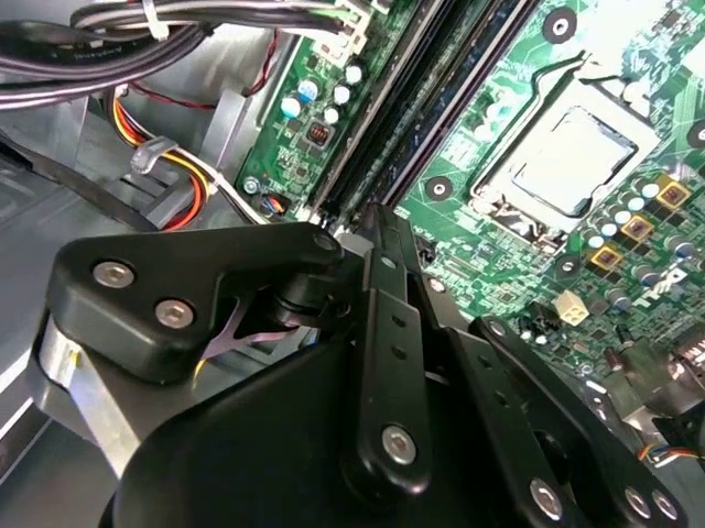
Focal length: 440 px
Which has less clearance from the photo's bottom edge, the white connector at (x=571, y=308) or the processor socket at (x=576, y=142)?
Answer:
the white connector
In a largest-first ranking, would it be wrong to place the processor socket at (x=576, y=142) ahead of the white connector at (x=571, y=308)?
Answer:
no
If the arm's fingers were set just wide enough for the processor socket at (x=576, y=142), would they be too narrow for the white connector at (x=571, y=308)?
Answer:
no
In standard image coordinates, is the x value of the white connector at (x=571, y=308) greater than half the image width?
Answer:
yes
